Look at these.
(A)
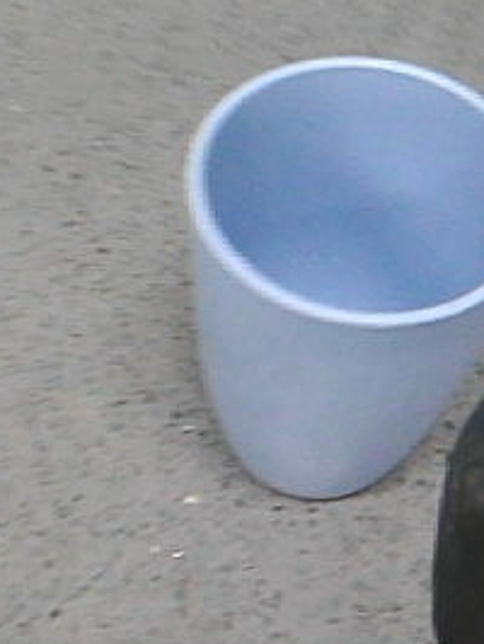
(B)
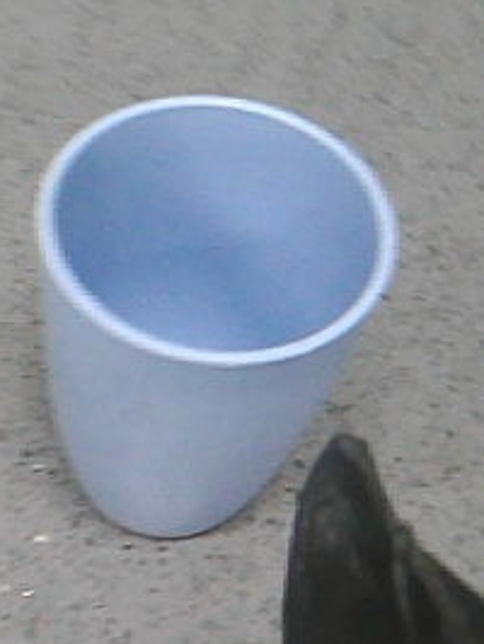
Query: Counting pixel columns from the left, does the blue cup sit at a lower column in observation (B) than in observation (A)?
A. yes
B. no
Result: A
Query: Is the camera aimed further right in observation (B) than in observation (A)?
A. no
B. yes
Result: B
